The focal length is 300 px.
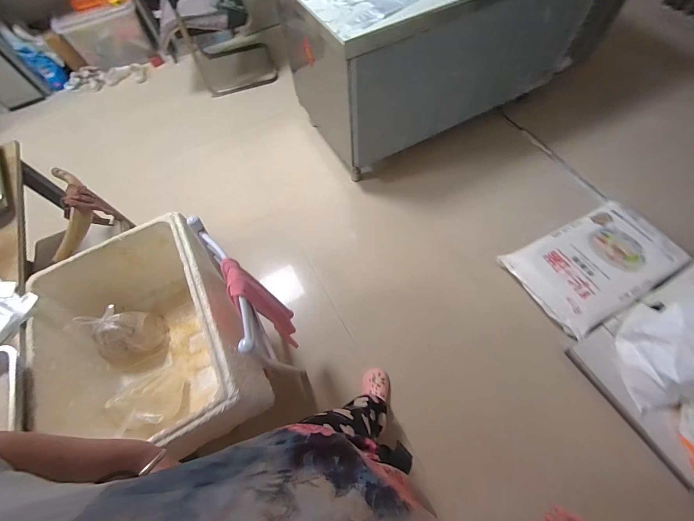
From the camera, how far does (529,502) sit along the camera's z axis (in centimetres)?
129.0

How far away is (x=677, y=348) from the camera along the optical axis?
1029 millimetres

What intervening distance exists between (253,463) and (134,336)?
89.3 centimetres

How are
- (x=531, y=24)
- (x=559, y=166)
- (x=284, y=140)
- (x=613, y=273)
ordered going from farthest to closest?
(x=284, y=140)
(x=559, y=166)
(x=531, y=24)
(x=613, y=273)

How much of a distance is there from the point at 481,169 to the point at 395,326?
3.636 ft

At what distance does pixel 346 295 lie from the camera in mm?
1615

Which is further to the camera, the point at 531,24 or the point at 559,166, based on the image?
the point at 559,166

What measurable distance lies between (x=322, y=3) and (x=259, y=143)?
101.3 cm

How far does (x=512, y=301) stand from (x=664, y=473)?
2.573 feet

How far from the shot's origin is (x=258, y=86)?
2.373 meters

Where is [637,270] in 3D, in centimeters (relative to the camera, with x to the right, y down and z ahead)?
(127.4, 4.4, 130.1)

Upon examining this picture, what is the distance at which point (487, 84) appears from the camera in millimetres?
1668

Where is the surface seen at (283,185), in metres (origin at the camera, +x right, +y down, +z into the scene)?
(-0.410, -0.483, 1.910)

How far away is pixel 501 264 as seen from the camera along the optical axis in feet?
4.836

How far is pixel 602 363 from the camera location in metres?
1.230

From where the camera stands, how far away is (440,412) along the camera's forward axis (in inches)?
60.88

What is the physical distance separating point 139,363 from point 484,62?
6.760ft

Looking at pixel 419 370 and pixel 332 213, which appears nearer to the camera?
pixel 419 370

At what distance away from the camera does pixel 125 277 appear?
0.978 m

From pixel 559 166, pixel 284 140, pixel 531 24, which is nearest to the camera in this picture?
pixel 531 24

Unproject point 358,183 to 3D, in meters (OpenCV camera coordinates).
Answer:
(0.073, -0.471, 1.816)

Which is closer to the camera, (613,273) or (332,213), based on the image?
(613,273)

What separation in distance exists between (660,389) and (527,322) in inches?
18.71
